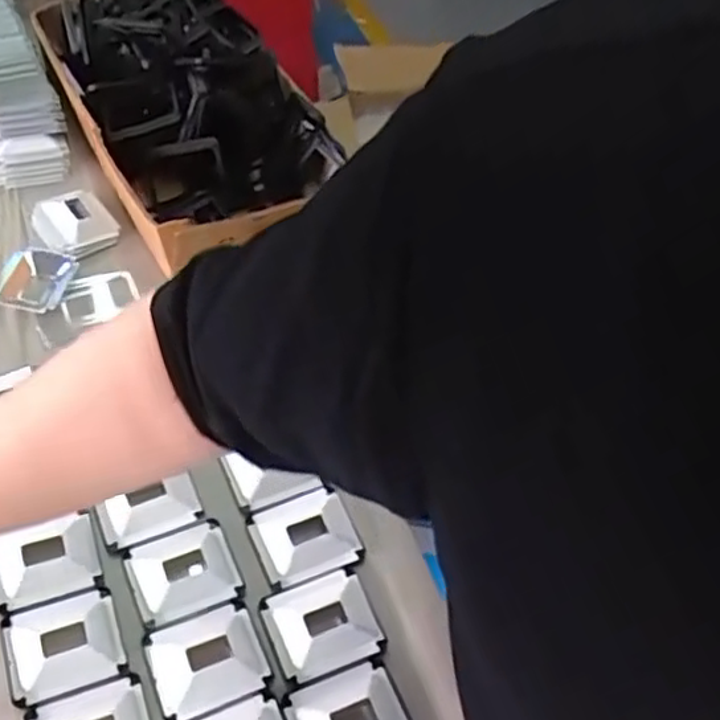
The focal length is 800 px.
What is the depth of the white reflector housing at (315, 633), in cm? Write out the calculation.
Edge pixels: (273, 647), (371, 609)
Actual size ~ 7.8 cm
Apparent size = sqrt((371 - 273)**2 + (647 - 609)**2) = 105 px
Depth = focal length * actual size / apparent size = 800 * 7.8 / 105 = 59.4 cm
